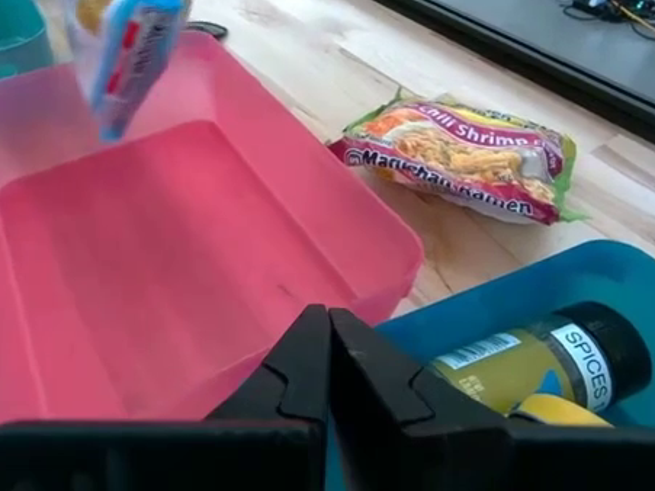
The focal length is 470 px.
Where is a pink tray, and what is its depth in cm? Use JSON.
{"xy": [141, 253], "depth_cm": 29.3}
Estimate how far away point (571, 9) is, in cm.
252.0
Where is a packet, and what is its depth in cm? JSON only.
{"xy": [477, 156], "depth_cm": 27.9}
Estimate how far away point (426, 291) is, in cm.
27.2
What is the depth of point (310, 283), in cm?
27.5
